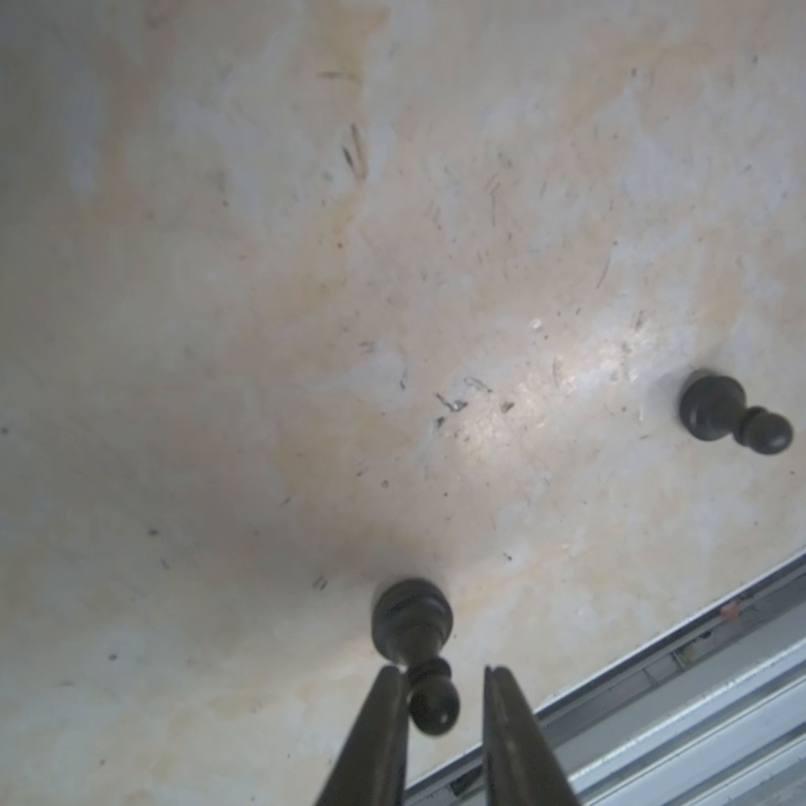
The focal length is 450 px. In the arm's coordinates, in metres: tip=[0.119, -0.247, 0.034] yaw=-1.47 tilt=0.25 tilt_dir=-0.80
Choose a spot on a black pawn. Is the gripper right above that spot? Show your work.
Black pawn: pixel (719, 415)
Going straight down, the gripper lands at: (417, 632)
Offset right in the picture ~ 0.072 m
Offset up in the picture ~ 0.046 m
Picture right, in the arm's axes = (cos(yaw), sin(yaw)) = (cos(-1.47), sin(-1.47)) = (0.101, -0.995)
Picture up, in the arm's axes = (-sin(yaw), cos(yaw)) = (0.995, 0.101)
Move = offset right * picture right + offset up * picture up = 0.072 * (0.101, -0.995) + 0.046 * (0.995, 0.101) = (0.053, -0.067) m
Goal = tip + move = (0.119, -0.247) + (0.053, -0.067) = (0.172, -0.314) m
Length of the move = sqrt(0.053**2 + (-0.067)**2) = 0.085 m
Lined up (within 0.02 m)? 0.085 >= 0.02, so no
